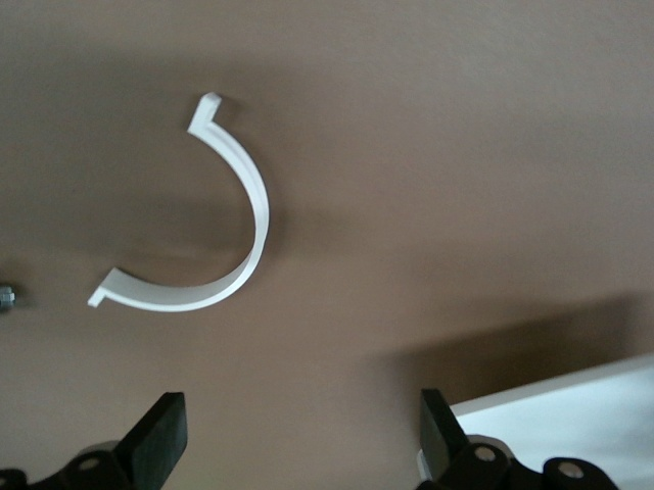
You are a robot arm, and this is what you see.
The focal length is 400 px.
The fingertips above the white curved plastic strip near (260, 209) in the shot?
no

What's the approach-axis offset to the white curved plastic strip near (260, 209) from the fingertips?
0.134 m

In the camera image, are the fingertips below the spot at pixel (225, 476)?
no

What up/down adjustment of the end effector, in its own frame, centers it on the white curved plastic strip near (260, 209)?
up: 0.080 m

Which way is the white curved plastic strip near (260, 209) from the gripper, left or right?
left

